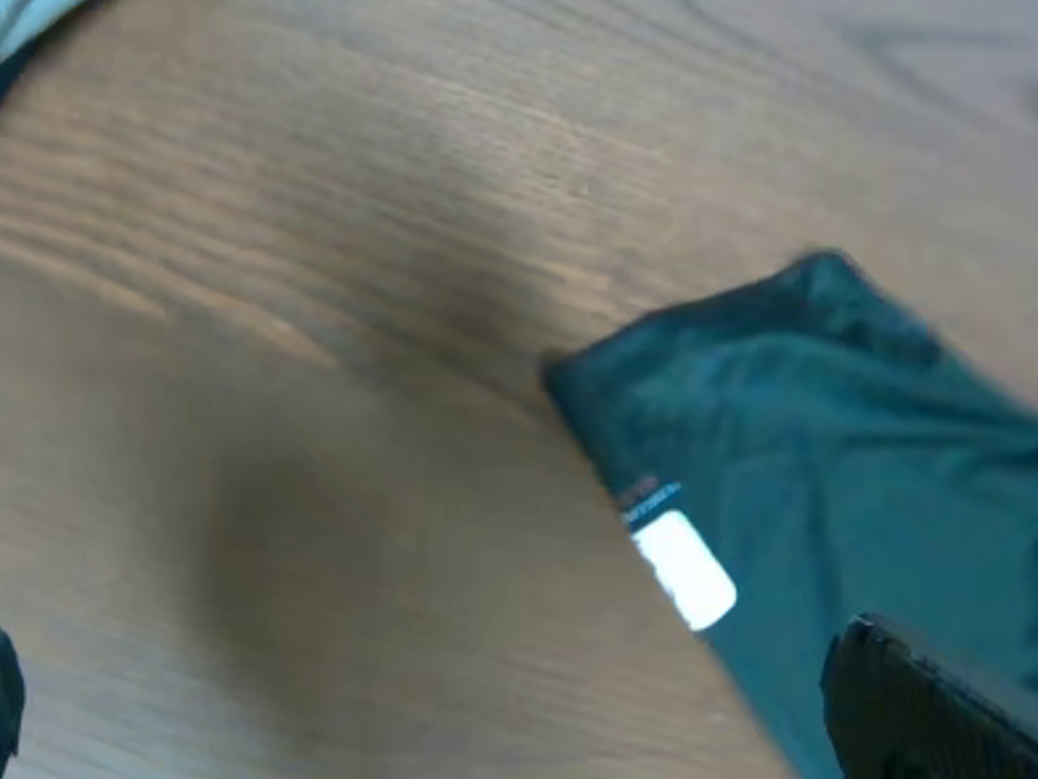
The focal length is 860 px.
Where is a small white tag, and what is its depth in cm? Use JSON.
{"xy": [692, 576], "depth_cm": 29.4}
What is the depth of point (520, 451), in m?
0.30
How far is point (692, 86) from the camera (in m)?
0.39
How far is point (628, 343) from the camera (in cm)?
32.7
